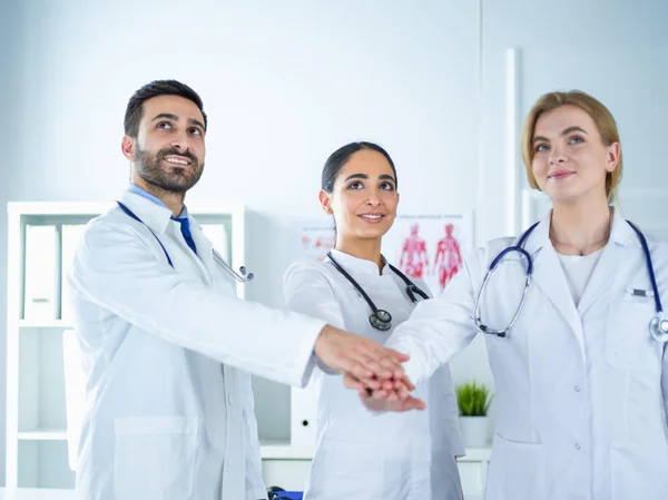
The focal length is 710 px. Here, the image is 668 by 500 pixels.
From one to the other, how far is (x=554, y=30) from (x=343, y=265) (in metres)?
2.27

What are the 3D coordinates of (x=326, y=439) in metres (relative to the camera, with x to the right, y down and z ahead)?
(-0.02, 0.46, 1.71)

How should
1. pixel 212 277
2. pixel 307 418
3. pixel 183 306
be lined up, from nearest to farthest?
pixel 183 306
pixel 212 277
pixel 307 418

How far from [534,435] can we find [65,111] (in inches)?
122

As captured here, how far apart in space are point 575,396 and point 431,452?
434 millimetres

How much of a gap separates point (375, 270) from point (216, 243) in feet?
5.12

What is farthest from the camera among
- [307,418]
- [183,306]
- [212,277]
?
[307,418]

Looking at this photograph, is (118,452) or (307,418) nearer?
(118,452)

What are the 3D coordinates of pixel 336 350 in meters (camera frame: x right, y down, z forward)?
(0.01, 0.19, 1.37)

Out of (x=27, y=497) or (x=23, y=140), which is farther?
(x=23, y=140)

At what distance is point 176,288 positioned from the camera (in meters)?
1.44

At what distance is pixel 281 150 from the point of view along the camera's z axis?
3.64 metres

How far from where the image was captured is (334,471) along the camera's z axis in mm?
1671

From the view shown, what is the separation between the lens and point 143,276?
4.83 ft

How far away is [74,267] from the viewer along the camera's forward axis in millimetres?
1584

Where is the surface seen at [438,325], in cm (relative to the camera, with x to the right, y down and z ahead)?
(25, 18, 168)

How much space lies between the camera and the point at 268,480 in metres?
3.22

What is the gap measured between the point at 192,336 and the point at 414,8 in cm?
276

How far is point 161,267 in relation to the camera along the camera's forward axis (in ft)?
4.91

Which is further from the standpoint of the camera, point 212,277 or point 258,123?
point 258,123

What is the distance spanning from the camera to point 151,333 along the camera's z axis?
5.04ft

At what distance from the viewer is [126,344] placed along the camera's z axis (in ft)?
5.16

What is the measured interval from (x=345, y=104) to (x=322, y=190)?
1693 millimetres
